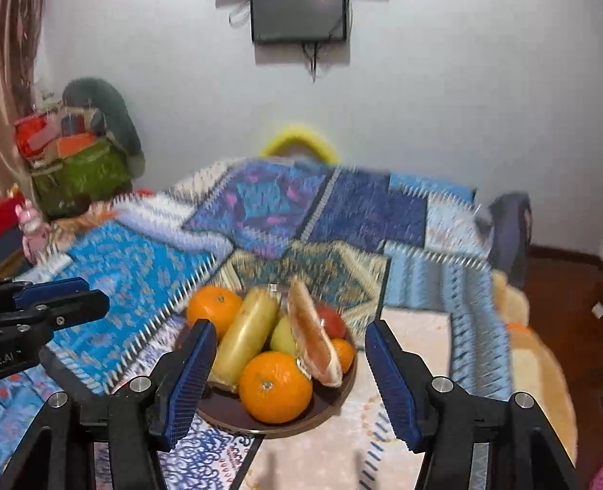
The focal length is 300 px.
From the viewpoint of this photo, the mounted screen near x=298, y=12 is 0.921 metres away.
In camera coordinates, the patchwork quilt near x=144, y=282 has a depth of 0.380 metres.
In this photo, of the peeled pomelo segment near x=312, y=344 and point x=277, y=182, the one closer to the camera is the peeled pomelo segment near x=312, y=344.
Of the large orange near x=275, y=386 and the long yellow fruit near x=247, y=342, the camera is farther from the long yellow fruit.
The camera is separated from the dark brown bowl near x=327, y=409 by 0.233 metres.
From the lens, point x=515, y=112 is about 1.015 metres away.
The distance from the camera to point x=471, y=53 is 0.929 metres.
